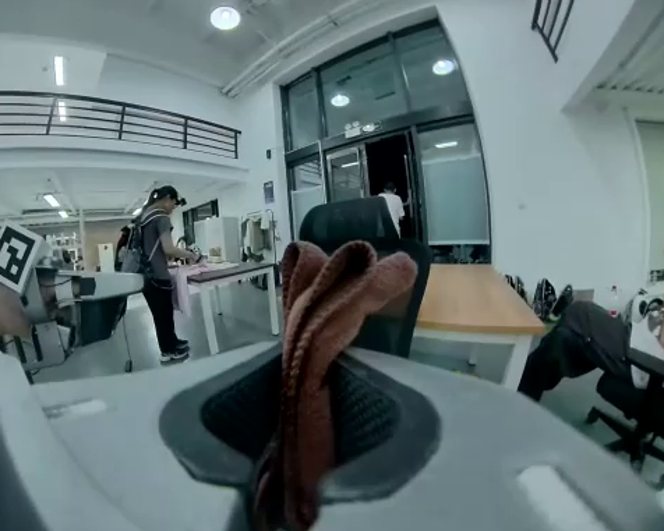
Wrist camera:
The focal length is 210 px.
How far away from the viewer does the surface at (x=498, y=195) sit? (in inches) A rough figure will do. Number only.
87
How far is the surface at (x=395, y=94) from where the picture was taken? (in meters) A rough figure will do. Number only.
2.73
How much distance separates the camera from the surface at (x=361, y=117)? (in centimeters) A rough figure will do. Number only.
309
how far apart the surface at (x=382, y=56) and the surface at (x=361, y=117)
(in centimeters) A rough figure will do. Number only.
125
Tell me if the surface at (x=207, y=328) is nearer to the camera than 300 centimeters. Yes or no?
yes
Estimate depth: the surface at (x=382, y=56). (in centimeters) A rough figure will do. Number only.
263
